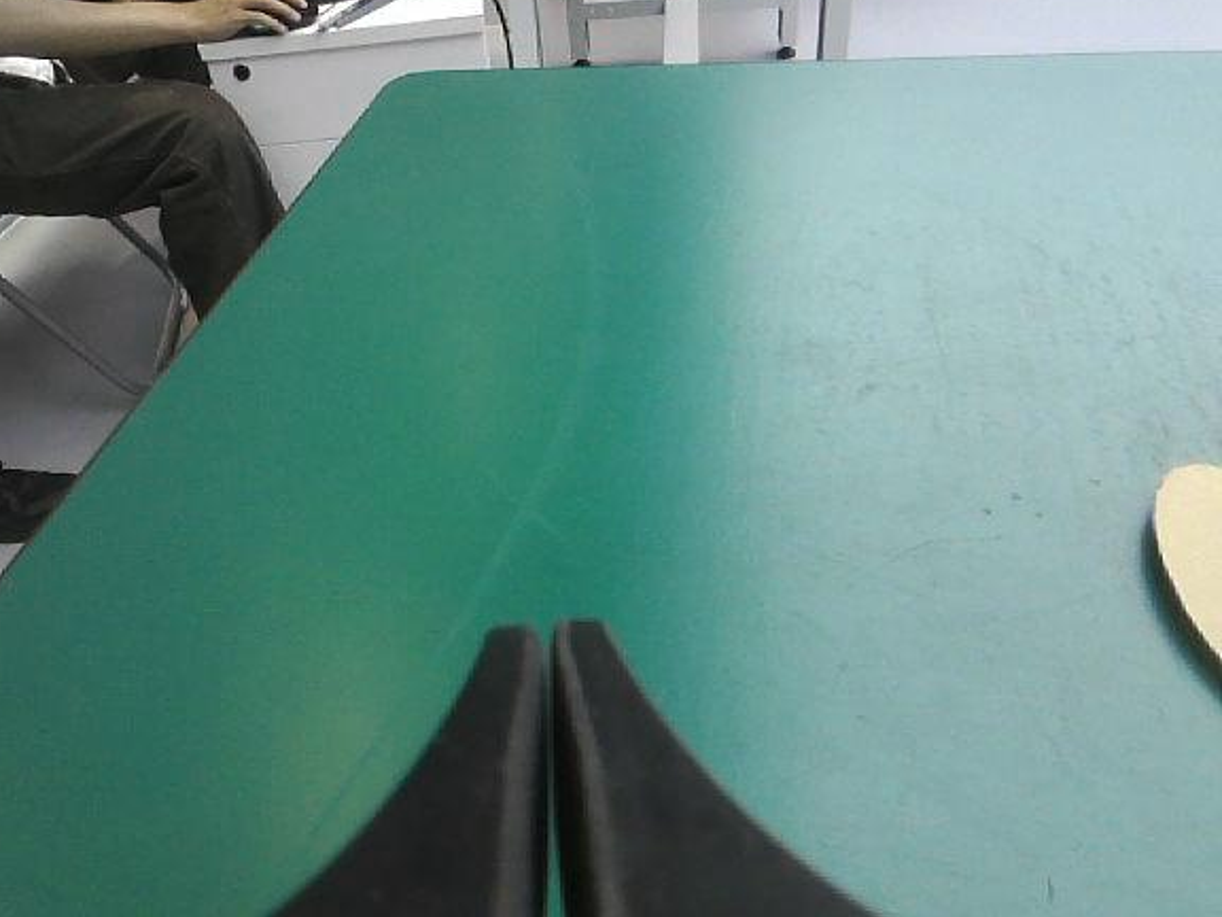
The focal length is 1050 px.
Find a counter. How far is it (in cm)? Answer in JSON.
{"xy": [291, 287], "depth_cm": 53.2}
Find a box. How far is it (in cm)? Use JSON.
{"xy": [1191, 552], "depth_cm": 34.7}
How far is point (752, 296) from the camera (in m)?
0.49
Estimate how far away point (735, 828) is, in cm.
7.6
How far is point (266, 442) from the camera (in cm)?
43.4
